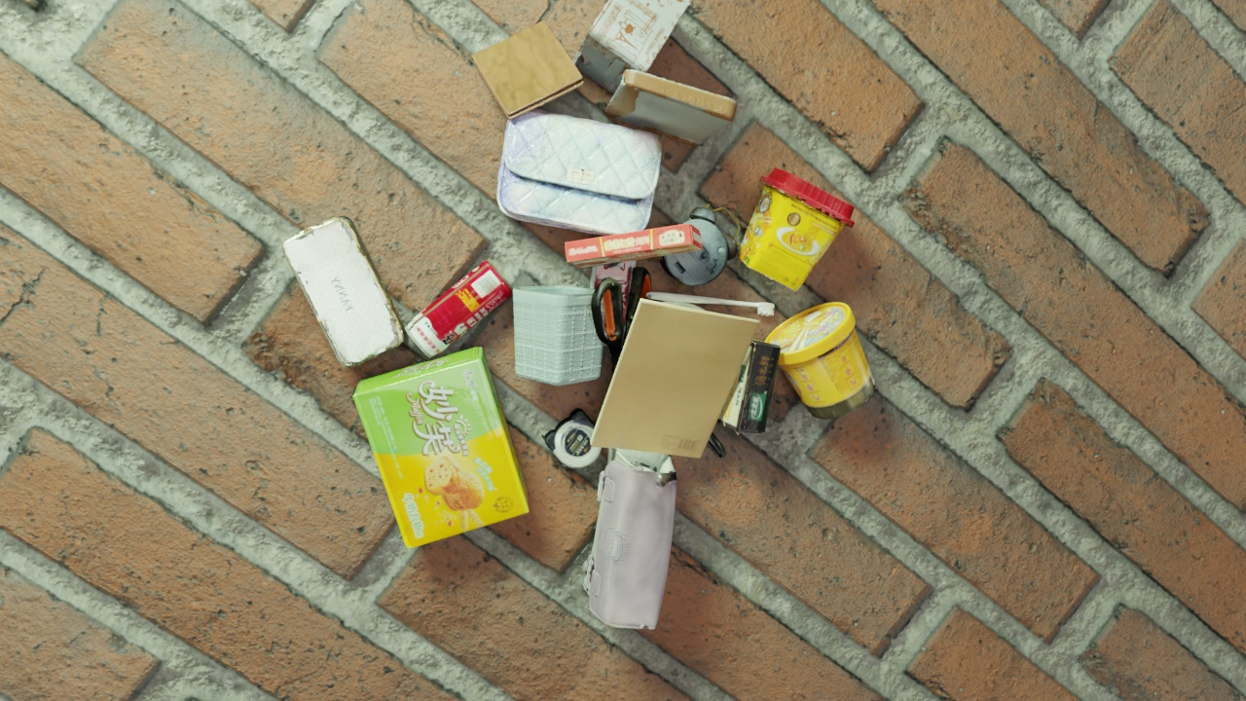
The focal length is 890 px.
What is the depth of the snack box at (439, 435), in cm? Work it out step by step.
Edge pixels: (415, 364), (466, 531)
Actual size ≈ 21.3 cm
Size in the image = √((466 − 415)² + (531 − 364)²) = 175 px
Distance = focal length × actual size / size in the image = 890 × 21.3 / 175 = 108.3 cm
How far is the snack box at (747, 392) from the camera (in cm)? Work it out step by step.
Edge pixels: (759, 341), (742, 432)
Actual size ≈ 11.6 cm
Size in the image = √((759 − 742)² + (432 − 341)²) = 93 px
Distance = focal length × actual size / size in the image = 890 × 11.6 / 93 = 111.0 cm
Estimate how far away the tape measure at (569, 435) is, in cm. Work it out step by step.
Edge pixels: (559, 421), (593, 463)
Actual size ≈ 6.8 cm
Size in the image = √((593 − 559)² + (463 − 421)²) = 54 px
Distance = focal length × actual size / size in the image = 890 × 6.8 / 54 = 112.1 cm
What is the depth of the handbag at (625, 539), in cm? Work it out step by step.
Edge pixels: (643, 452), (618, 628)
Actual size ≈ 22.2 cm
Size in the image = √((643 − 618)² + (628 − 452)²) = 178 px
Distance = focal length × actual size / size in the image = 890 × 22.2 / 178 = 111.0 cm
